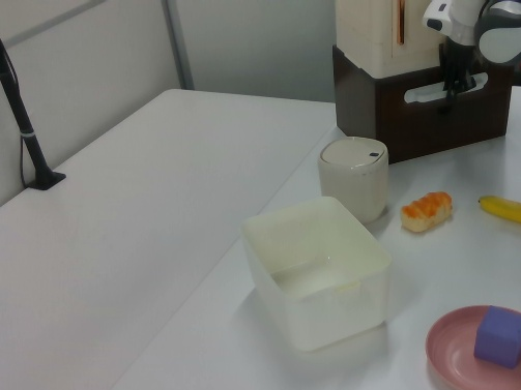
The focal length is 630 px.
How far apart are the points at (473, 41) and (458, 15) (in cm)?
6.4
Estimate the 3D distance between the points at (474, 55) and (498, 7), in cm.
18.6
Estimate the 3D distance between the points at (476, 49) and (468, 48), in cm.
2.1
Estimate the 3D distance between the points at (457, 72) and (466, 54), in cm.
6.6
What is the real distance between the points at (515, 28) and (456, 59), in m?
0.228
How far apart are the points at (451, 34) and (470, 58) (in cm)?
7.0
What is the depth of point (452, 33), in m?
1.212
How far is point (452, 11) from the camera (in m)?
1.185
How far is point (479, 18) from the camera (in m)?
1.160
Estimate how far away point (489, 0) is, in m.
1.122
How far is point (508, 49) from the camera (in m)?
1.064
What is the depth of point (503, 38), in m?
1.055
